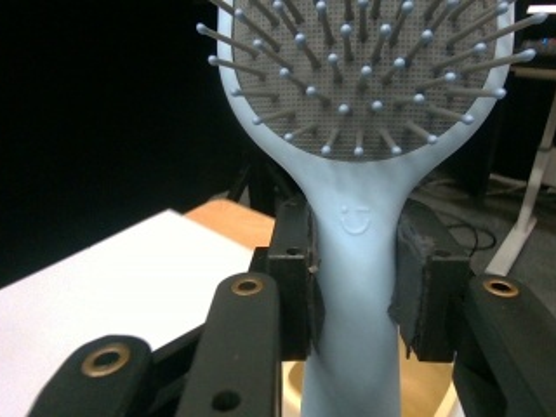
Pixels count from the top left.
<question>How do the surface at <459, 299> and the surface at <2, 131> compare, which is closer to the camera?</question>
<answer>surface at <459, 299></answer>
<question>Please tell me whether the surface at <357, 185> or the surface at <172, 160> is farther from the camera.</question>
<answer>surface at <172, 160></answer>
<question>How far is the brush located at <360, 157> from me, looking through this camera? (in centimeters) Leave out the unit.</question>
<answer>7.6</answer>
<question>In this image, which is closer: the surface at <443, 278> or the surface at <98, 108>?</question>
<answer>surface at <443, 278></answer>
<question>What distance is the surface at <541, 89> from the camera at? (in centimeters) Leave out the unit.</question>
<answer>146.7</answer>
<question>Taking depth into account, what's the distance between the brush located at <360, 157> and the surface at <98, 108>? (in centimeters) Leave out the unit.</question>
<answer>115.6</answer>
